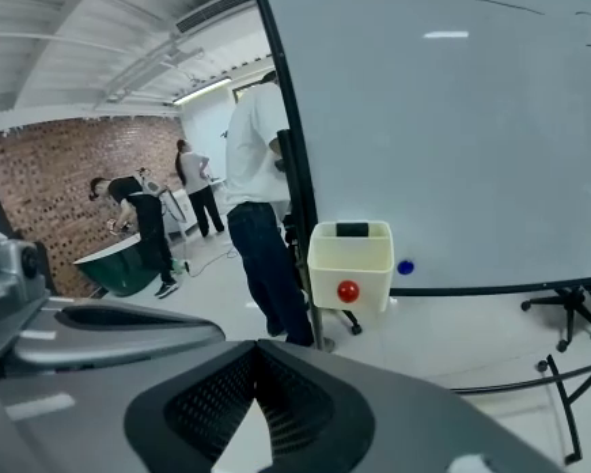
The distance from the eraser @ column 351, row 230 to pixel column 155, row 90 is 4384mm.
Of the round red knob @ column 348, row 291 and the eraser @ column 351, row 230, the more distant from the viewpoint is the eraser.
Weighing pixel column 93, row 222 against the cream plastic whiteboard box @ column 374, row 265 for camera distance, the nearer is the cream plastic whiteboard box @ column 374, row 265.
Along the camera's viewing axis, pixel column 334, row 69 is 251mm out.
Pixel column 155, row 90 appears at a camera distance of 2709mm.
